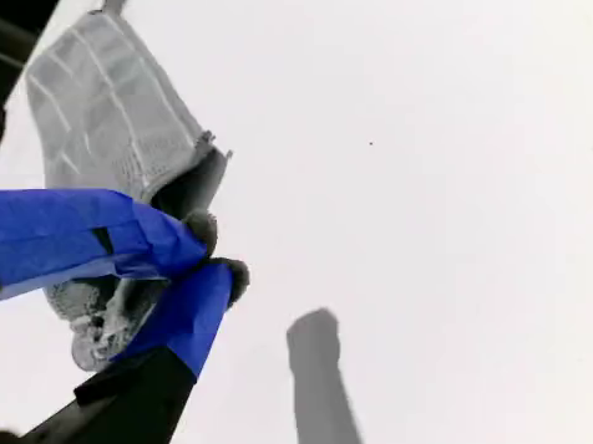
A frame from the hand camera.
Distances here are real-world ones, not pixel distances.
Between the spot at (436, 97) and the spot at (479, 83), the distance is 1.2 centimetres.
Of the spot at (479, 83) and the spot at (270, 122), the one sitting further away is the spot at (270, 122).
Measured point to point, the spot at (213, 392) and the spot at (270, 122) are 9.6 centimetres apart.
